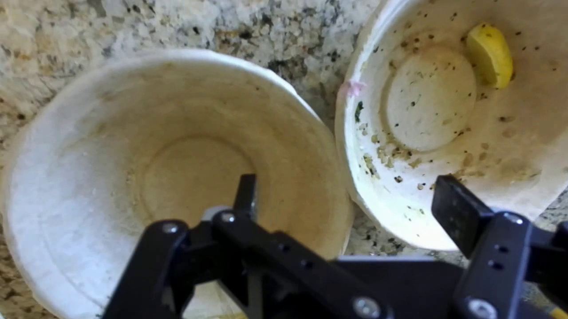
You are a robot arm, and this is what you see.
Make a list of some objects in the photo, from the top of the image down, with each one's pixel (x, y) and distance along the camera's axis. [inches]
yellow lemon wedge: [488, 48], 9.5 in
white paper bowl: [421, 114], 10.5 in
white paper bowl: [132, 144], 8.5 in

